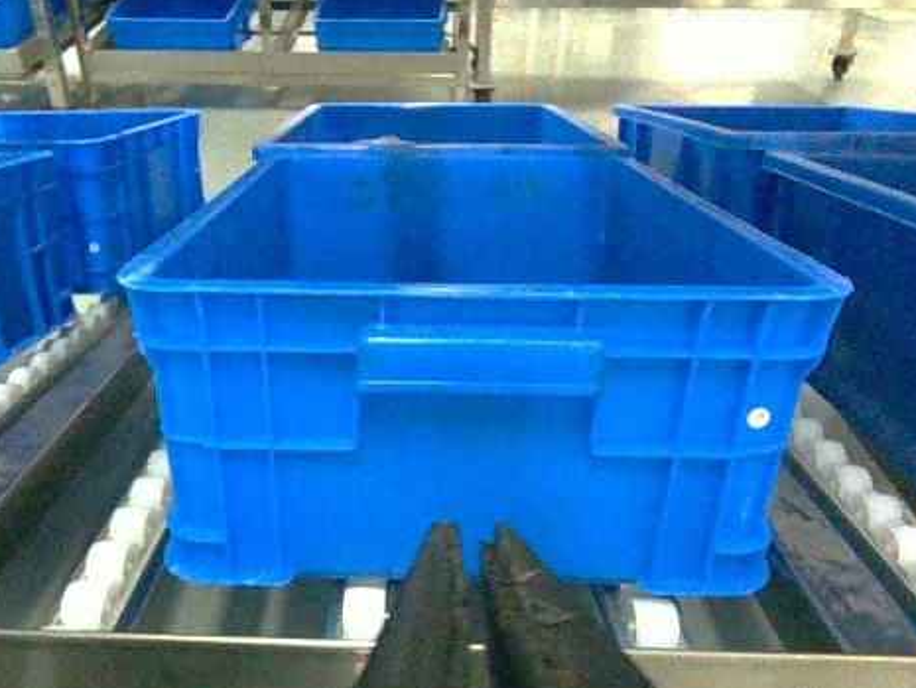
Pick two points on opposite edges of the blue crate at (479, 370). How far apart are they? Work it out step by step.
True size: about 29.1 cm
Edges: (152, 363), (804, 377)
Size in the image = sqrt((804 - 152)^2 + (377 - 363)^2) = 652 px
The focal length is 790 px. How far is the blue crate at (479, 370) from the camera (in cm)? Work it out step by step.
Depth = focal length * true size / size in the image = 790 * 29.1 / 652 = 35.3 cm
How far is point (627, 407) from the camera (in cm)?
35.5
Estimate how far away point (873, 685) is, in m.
0.350
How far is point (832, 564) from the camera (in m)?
0.397
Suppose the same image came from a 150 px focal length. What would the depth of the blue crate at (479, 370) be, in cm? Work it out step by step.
Depth = focal length * true size / size in the image = 150 * 29.1 / 652 = 6.7 cm
